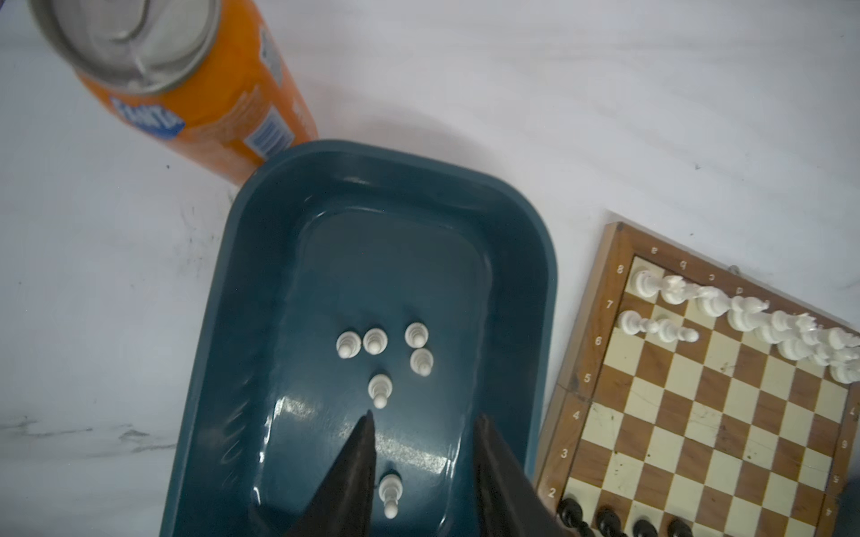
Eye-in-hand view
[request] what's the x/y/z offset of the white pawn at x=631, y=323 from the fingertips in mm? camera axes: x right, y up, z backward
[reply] (142, 11, -113)
